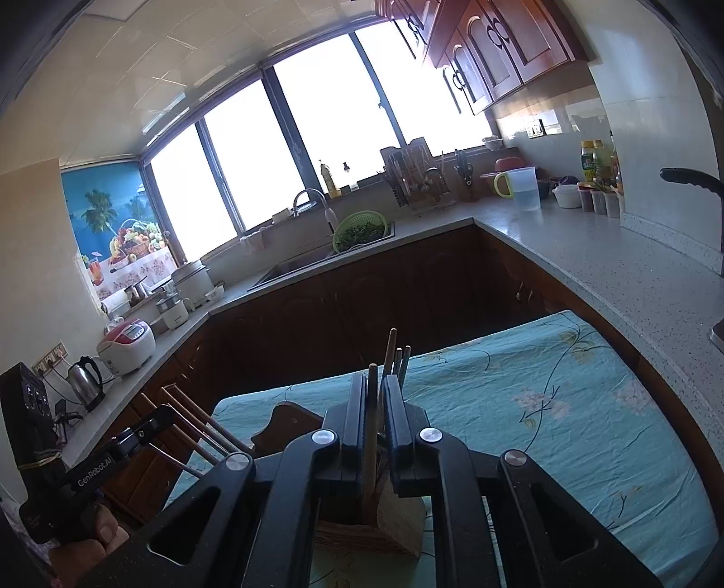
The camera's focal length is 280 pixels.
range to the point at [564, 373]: 32 centimeters
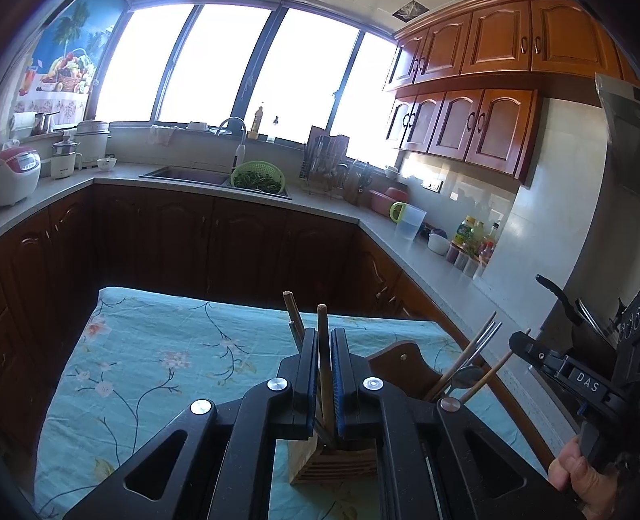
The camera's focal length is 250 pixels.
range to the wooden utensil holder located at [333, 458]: 15 centimeters
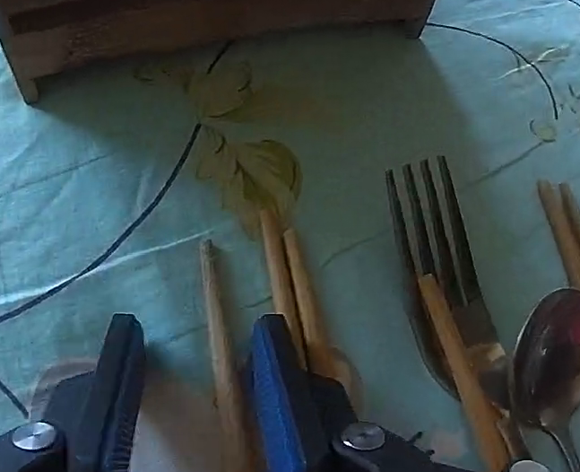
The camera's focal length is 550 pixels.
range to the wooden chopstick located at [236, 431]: 11 centimeters
